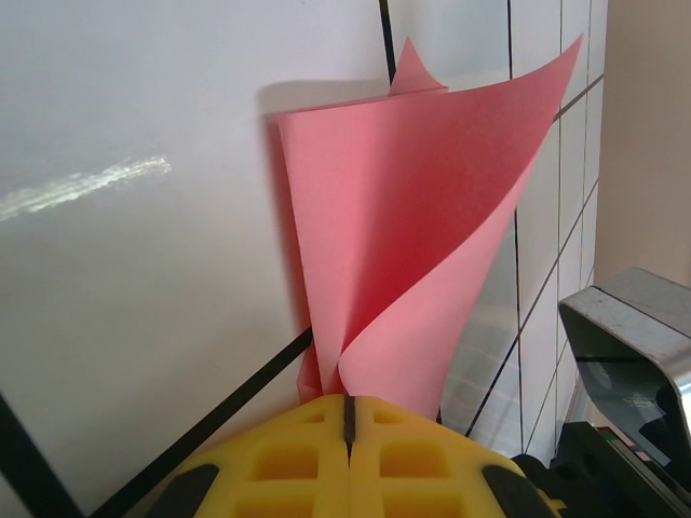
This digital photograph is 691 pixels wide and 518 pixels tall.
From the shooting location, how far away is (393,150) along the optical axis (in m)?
0.097

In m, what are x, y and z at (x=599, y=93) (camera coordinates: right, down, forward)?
(0.234, -0.154, 0.387)

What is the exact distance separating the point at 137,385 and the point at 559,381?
1.256 feet

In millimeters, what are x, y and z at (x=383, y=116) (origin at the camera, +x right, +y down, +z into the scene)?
(9, -33, 96)

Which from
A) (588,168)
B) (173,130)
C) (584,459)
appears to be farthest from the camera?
(588,168)

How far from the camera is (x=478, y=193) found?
4.09 inches

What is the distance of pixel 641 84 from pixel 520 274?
36.6cm

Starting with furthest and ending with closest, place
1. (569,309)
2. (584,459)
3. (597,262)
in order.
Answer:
(597,262) > (584,459) > (569,309)

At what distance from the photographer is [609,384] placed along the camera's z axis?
115 millimetres

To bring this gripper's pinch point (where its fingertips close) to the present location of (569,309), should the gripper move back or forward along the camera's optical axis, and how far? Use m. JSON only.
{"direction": "forward", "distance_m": 0.021}

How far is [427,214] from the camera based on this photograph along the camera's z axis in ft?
0.333

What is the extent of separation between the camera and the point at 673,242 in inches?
19.60

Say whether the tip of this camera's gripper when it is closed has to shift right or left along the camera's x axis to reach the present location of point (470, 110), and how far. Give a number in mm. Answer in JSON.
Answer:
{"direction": "right", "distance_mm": 29}

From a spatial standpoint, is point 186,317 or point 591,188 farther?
point 591,188

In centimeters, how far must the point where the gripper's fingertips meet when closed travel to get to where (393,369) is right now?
2.1

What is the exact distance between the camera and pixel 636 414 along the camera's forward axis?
0.110m

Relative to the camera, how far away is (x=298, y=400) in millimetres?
92

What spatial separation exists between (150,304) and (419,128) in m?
0.070

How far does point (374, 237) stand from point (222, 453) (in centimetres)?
5.4

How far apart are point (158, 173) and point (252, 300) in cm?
2.8

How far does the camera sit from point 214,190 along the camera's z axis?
0.228 feet

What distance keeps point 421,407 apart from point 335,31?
0.336 ft

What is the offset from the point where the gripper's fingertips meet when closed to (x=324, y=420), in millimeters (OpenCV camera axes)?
(-5, -5, -15)

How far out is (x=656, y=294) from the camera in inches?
4.10

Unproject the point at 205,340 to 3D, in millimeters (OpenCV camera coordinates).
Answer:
(-23, 13, 71)

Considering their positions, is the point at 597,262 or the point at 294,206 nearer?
the point at 294,206

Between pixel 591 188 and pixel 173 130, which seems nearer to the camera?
pixel 173 130
